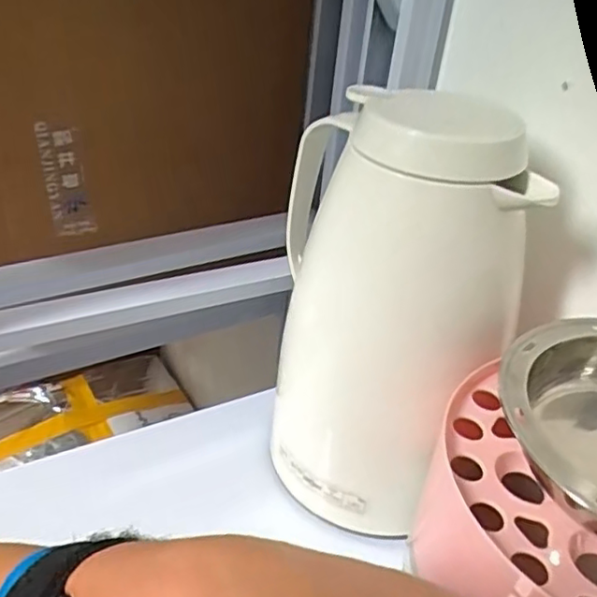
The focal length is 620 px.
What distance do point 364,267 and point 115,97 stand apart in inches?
9.86

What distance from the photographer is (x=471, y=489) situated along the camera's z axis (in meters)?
0.269

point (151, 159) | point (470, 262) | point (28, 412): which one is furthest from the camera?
point (28, 412)

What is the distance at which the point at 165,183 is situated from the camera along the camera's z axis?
26.59 inches

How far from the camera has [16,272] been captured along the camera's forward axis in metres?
0.460

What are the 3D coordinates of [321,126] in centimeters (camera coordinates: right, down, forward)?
(1.4, -10.5, 38.1)

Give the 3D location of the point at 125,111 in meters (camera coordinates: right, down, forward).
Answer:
(-0.141, -0.152, 0.510)

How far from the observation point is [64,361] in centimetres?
56.0

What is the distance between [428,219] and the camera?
12.88 inches

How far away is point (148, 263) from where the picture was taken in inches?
19.46

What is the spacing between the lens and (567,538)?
10.09 inches

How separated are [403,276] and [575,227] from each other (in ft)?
0.357

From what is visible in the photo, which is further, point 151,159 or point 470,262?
point 151,159

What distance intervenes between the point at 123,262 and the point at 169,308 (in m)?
0.065

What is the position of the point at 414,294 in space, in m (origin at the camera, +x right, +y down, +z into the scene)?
(0.066, -0.002, 0.352)

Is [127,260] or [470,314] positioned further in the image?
[127,260]

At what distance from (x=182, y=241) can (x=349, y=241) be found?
20.1 centimetres

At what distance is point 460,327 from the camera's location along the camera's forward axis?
35.0 centimetres

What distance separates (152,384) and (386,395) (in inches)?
34.49

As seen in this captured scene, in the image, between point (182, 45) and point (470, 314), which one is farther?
point (182, 45)

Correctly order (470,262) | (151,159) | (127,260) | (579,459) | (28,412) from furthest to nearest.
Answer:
(28,412) → (151,159) → (127,260) → (470,262) → (579,459)

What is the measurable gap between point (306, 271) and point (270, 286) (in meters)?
0.104

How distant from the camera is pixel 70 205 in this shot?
540mm
